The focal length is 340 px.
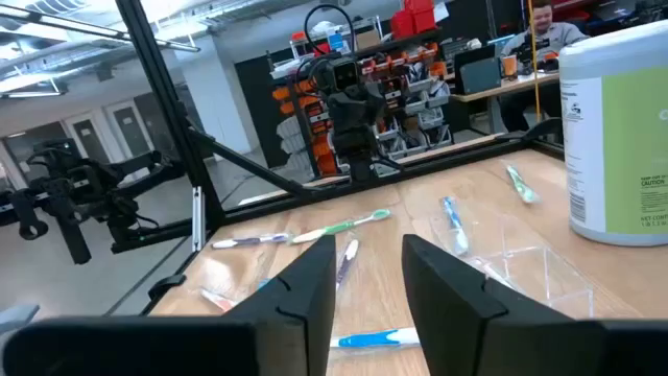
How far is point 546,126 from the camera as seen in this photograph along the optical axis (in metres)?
0.692

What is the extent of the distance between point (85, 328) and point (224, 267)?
568 millimetres

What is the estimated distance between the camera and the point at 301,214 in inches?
27.95

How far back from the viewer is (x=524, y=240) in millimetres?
411

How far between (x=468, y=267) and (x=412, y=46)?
2.215 meters

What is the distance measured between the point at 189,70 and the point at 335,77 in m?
4.702

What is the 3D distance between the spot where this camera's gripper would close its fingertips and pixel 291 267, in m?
0.036

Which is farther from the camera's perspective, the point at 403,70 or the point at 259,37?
the point at 259,37

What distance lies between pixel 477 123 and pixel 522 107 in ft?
1.018

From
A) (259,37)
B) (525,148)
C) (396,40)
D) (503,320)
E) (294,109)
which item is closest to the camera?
(503,320)

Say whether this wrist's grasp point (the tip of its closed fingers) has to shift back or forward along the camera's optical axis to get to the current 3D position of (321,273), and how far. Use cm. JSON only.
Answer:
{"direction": "back", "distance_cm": 3.3}

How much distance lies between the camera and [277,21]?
14.420 feet

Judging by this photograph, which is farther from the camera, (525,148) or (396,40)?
(396,40)

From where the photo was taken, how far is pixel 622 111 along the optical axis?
0.305 metres

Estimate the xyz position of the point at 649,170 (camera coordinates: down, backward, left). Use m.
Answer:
(-0.019, -0.315, -0.295)

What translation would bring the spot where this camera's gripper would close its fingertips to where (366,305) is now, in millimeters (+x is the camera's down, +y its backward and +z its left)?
(110, -270, -24)

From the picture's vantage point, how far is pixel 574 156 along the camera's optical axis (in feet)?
1.176

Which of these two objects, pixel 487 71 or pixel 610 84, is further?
pixel 487 71

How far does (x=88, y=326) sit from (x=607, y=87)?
15.67 inches

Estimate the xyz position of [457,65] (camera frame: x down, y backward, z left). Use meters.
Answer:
(-0.770, -2.072, -0.750)

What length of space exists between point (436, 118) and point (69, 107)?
14.871 ft

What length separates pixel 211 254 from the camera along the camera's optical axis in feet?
2.108

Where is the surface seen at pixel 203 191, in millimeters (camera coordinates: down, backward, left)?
(2, -752, 295)

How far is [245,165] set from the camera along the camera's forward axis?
74.0cm

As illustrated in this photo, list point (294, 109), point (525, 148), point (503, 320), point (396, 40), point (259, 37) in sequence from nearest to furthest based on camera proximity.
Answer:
point (503, 320)
point (525, 148)
point (396, 40)
point (294, 109)
point (259, 37)

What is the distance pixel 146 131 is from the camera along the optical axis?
448.2 centimetres

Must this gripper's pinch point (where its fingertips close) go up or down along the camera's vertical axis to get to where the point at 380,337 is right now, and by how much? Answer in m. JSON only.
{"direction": "down", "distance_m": 0.119}
